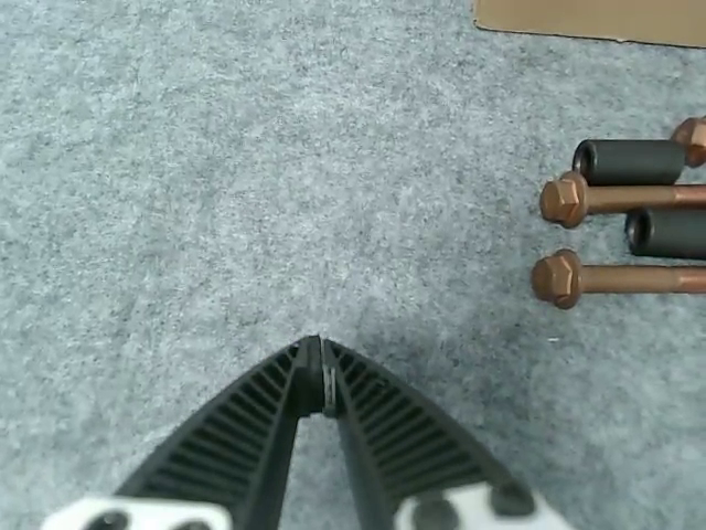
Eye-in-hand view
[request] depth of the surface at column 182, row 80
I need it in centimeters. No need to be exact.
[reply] 22
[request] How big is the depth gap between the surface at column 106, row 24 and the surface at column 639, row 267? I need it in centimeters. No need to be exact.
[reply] 6
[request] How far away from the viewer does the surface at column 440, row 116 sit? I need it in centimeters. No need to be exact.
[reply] 21
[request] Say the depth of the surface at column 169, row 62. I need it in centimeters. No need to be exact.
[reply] 22
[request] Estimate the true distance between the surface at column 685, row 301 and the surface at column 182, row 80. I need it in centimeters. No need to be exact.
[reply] 22
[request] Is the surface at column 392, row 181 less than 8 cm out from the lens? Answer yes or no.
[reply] no
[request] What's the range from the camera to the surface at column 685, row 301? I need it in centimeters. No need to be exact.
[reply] 18
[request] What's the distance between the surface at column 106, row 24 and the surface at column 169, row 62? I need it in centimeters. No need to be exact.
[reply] 4
